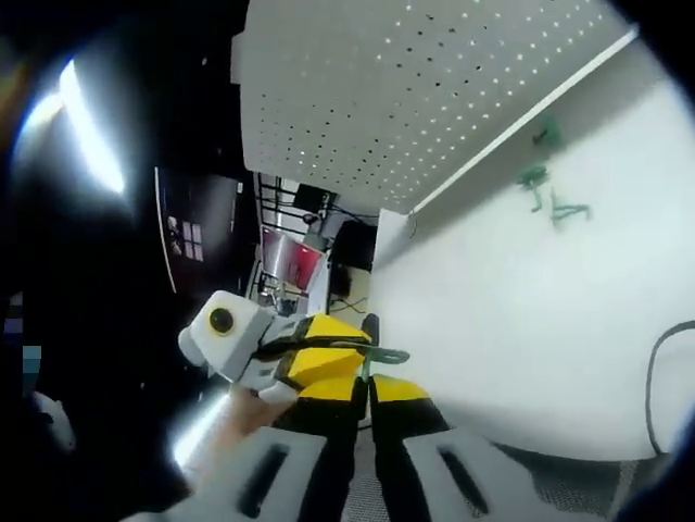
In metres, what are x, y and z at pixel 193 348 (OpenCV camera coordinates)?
(-0.158, 0.077, 0.165)

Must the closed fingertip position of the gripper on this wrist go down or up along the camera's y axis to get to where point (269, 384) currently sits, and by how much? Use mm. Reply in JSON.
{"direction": "down", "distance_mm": 29}

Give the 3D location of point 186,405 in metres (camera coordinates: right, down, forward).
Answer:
(-3.910, 3.092, 3.296)

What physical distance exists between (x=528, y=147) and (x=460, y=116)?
0.097 meters

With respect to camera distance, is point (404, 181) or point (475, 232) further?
point (404, 181)

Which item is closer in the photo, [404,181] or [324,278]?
[404,181]

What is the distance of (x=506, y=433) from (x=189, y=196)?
2.854 ft

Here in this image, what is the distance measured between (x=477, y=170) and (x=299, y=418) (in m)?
0.371

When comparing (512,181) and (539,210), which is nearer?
(539,210)

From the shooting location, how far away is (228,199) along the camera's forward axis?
1.868 ft

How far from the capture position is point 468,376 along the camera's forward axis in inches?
9.07

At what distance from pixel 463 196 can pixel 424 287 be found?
0.167 m

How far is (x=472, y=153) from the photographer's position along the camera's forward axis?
11.43 inches

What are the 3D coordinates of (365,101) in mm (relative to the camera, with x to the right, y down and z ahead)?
(6, -215, 243)

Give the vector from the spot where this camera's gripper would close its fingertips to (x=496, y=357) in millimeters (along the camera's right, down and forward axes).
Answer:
(135, 42, 75)

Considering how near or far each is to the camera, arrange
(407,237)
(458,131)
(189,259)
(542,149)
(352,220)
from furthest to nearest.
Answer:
(352,220) > (189,259) > (407,237) > (458,131) > (542,149)

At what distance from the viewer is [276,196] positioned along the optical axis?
16.992ft

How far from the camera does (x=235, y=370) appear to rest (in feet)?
0.547

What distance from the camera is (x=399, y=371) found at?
1.243ft

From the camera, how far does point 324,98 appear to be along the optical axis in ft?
0.795

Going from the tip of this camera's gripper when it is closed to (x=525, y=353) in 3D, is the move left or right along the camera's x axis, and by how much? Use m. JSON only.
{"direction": "right", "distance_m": 0.148}

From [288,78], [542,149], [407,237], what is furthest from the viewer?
[407,237]

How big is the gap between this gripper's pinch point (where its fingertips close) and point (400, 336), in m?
0.305

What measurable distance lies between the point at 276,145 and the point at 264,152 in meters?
0.036

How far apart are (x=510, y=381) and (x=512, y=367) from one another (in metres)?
0.015

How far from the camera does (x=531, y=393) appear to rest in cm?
14.4

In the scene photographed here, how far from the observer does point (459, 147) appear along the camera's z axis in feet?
0.937
